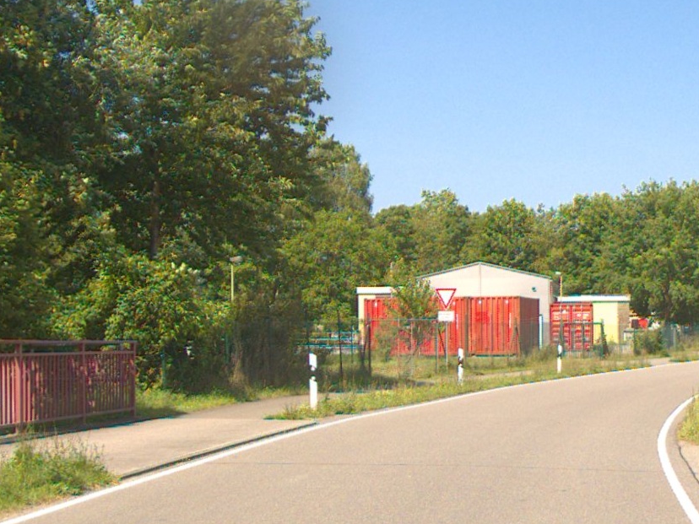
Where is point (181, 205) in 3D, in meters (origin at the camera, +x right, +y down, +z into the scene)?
(-4.02, -1.29, 33.80)

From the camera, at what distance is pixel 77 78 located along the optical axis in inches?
1140

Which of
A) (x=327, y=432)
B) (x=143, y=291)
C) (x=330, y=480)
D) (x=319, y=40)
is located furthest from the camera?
(x=319, y=40)

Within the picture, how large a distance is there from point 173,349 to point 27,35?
681cm

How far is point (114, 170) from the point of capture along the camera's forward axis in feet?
113

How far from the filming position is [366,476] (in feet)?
47.2

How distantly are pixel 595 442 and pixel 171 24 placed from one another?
695 inches

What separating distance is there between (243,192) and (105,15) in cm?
493

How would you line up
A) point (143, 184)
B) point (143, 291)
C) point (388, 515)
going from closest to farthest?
point (388, 515), point (143, 291), point (143, 184)

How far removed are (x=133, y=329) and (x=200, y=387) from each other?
2.50 m

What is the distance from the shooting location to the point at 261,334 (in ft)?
124

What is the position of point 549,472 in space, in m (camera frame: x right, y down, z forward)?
(2.19, 2.21, 14.81)

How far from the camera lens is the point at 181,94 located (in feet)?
105

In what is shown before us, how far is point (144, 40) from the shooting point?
3148 centimetres

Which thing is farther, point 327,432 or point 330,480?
point 327,432

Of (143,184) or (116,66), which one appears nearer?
(116,66)

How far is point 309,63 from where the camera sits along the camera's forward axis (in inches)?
1340

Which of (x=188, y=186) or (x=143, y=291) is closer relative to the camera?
(x=143, y=291)

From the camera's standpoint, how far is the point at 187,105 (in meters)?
31.8

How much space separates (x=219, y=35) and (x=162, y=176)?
365 cm

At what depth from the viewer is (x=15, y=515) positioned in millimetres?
11304

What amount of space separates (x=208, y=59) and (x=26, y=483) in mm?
22619

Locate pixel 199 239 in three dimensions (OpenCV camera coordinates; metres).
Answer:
(-3.83, -0.54, 35.84)
